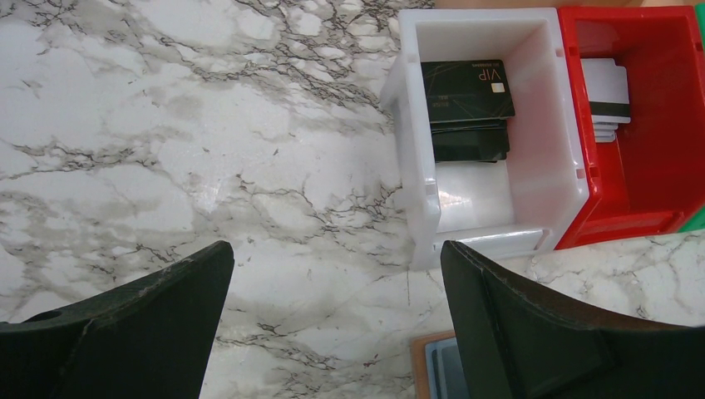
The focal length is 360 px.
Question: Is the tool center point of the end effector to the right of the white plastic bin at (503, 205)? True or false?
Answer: false

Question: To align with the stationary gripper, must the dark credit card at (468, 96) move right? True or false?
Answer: false

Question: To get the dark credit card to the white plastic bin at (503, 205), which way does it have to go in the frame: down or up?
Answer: down

